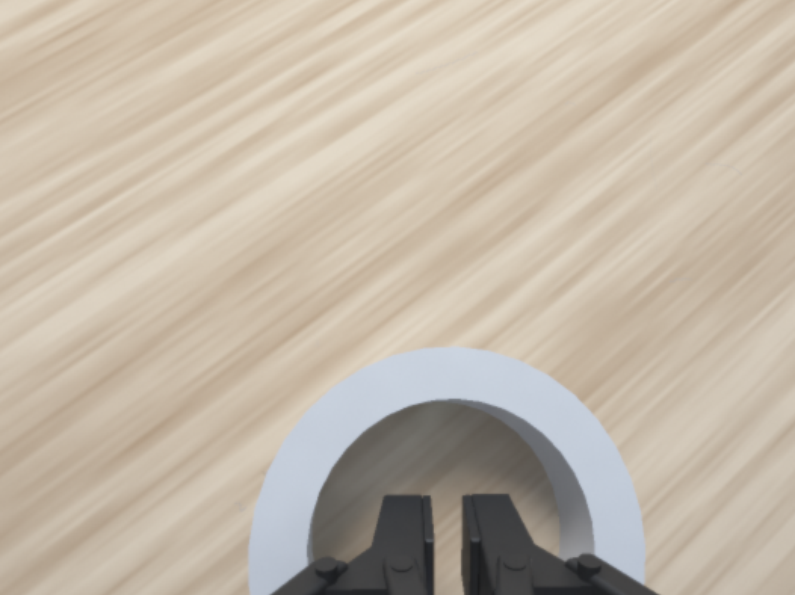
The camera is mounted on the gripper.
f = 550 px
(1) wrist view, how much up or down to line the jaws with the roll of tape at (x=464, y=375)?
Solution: 3.8 cm up
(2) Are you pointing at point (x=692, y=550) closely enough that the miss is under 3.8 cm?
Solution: no
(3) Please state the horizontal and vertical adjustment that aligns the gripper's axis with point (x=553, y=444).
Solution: 3.0 cm to the right / 2.0 cm up
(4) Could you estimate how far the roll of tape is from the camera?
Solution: approx. 15.2 cm
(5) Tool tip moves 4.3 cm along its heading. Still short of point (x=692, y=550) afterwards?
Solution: no
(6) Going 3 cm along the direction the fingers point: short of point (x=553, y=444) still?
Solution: no
